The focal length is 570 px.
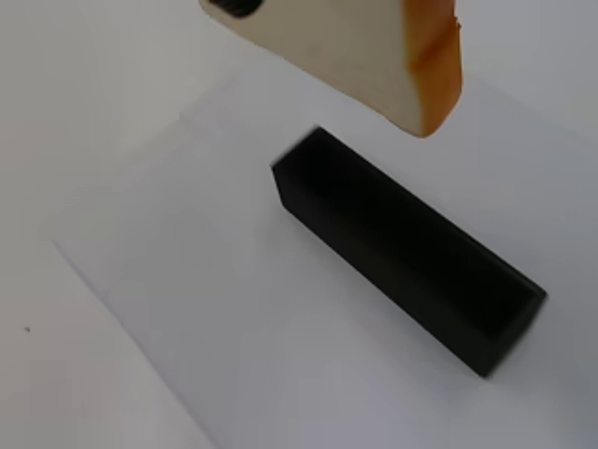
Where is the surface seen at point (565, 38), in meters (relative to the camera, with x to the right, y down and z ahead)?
(0.197, -0.139, 0.427)

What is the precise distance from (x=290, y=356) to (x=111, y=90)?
0.29m

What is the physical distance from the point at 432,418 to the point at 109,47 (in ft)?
1.37

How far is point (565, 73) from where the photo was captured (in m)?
0.41

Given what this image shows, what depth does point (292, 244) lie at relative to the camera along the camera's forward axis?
37.5cm

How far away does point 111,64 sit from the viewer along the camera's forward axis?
1.659ft

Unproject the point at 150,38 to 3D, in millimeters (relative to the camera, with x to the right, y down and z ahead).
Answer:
(-137, -168, 516)

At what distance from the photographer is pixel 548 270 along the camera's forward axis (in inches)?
13.30

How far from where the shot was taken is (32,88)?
50.7cm

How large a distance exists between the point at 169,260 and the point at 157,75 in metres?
0.19

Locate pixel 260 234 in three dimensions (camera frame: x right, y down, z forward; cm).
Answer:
(-2.8, 0.7, 38.2)

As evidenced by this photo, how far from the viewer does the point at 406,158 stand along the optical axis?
394mm

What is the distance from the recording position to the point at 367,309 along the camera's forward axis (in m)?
0.34

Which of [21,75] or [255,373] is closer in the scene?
[255,373]

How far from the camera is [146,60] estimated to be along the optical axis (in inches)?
19.76

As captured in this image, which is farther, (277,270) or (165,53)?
(165,53)

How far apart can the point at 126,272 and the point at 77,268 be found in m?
0.04

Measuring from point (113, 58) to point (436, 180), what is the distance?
0.31 metres

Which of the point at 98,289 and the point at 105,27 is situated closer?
the point at 98,289

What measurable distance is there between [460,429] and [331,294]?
105 mm

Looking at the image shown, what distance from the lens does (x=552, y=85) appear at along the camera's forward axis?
0.41 m
